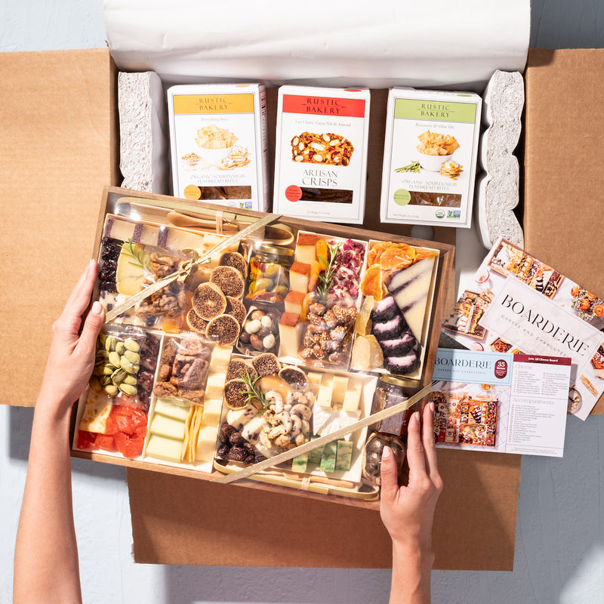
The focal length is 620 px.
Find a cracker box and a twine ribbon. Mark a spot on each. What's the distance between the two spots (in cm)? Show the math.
Cracker box: pixel (430, 157), depth ≈ 81.7 cm
Twine ribbon: pixel (325, 439), depth ≈ 76.1 cm
Offset across the image ≈ 38.4 cm
Depth offset = 81.7 - 76.1 = 5.6 cm
Distance = √(offset across the image² + depth offset²) = √(38.4² + 5.6²) = 38.8 cm
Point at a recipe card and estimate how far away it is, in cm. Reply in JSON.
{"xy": [500, 402], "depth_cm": 85.0}
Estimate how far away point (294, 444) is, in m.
0.767
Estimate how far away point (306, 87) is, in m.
0.820
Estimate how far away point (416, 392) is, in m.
0.781
